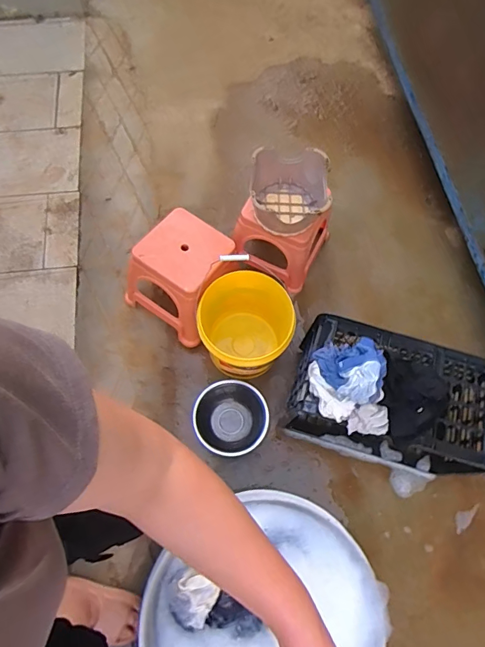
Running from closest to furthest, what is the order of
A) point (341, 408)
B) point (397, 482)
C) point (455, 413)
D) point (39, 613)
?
point (39, 613) < point (341, 408) < point (455, 413) < point (397, 482)

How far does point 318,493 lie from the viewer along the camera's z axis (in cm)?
121.6

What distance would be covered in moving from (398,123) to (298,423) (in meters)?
1.291

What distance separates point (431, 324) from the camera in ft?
4.665

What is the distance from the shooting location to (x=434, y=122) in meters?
1.497

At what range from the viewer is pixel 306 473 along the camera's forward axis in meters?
1.237

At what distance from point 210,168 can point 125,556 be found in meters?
1.463

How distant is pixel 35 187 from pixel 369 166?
1.334 meters

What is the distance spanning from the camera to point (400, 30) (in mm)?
1669

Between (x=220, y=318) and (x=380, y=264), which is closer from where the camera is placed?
(x=220, y=318)

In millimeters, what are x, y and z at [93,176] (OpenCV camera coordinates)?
(-588, -579, 1628)

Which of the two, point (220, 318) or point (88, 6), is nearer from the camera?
point (220, 318)

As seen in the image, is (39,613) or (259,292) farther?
(259,292)

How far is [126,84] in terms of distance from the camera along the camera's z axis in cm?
187.3

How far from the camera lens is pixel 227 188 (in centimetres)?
168.8

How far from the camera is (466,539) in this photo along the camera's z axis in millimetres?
1196

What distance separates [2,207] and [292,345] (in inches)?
48.73

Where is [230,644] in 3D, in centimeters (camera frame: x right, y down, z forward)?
(-3.0, 77.7, 100.3)

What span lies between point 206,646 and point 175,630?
0.088 metres

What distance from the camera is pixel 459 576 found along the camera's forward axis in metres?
1.166

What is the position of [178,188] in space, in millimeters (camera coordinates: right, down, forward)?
(-252, -535, 1636)

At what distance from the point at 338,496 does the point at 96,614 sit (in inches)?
27.92

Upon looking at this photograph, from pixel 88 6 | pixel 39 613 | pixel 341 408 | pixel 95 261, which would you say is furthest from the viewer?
pixel 88 6
